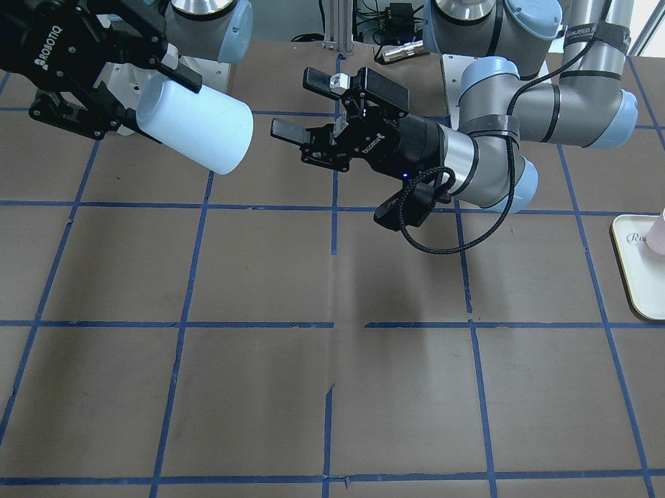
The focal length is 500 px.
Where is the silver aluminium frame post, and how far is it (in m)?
(338, 13), 1.111 m
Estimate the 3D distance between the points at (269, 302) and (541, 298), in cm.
48.3
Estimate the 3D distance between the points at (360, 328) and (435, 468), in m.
0.248
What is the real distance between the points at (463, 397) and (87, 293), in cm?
66.2
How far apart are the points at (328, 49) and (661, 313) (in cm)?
89.9
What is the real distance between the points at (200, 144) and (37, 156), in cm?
74.8
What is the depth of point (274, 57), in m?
1.165
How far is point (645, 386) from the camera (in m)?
0.824
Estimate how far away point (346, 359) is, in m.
0.825
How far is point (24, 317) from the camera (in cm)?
83.2
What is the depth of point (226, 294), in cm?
86.9
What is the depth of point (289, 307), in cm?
86.4
